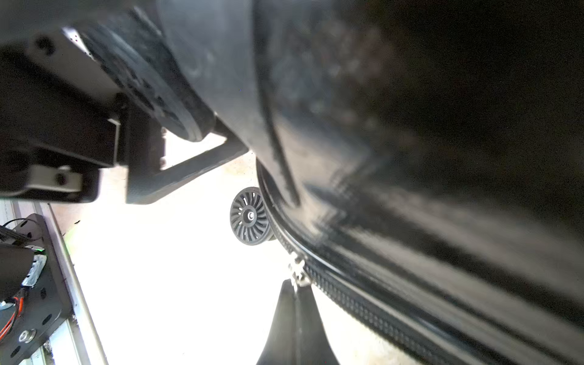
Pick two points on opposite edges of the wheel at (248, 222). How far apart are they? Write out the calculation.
Physical span ~ 6.1 cm
Opposite edges: (240, 191), (255, 244)
Apparent span = sqrt((255 - 240)**2 + (244 - 191)**2) = 55 px
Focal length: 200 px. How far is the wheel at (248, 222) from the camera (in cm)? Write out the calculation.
Depth = focal length * physical span / apparent span = 200 * 6.1 / 55 = 22.2 cm
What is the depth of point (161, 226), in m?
0.272
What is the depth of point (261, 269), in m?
0.216
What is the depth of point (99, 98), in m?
0.114
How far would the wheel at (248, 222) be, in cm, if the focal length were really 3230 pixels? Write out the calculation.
Depth = focal length * physical span / apparent span = 3230 * 6.1 / 55 = 358.2 cm
